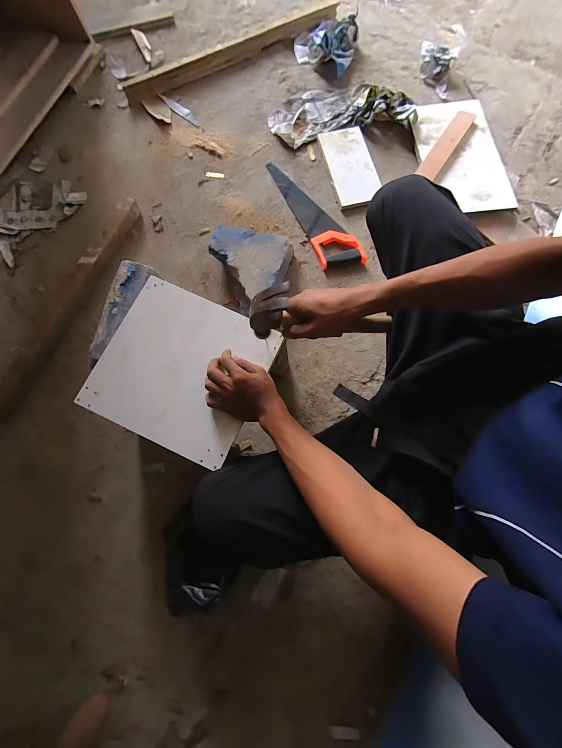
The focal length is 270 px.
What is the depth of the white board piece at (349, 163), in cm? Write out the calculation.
Endpoints: (338, 129), (364, 205)
Real span ≈ 24.2 cm
Span in pixels = √((364 - 338)² + (205 - 129)²) = 80 px
Distance from the camera = focal length × real span / span in pixels = 270 × 24.2 / 80 = 81.7 cm
